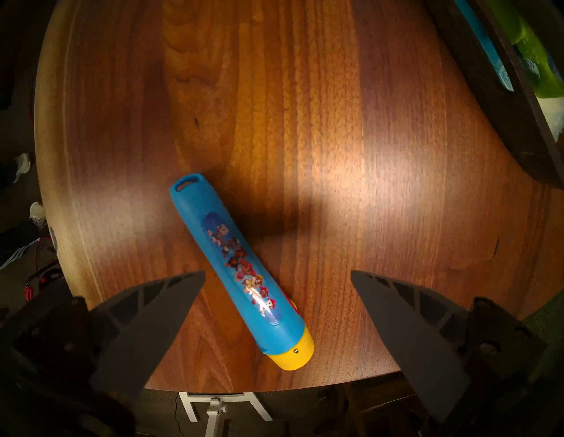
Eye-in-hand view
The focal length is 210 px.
### Determine whether the blue tube is narrower than 60 mm. Return JSON.
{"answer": true}

### Need depth of the blue tube from the camera. Answer in mm. Return JSON.
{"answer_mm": 130}

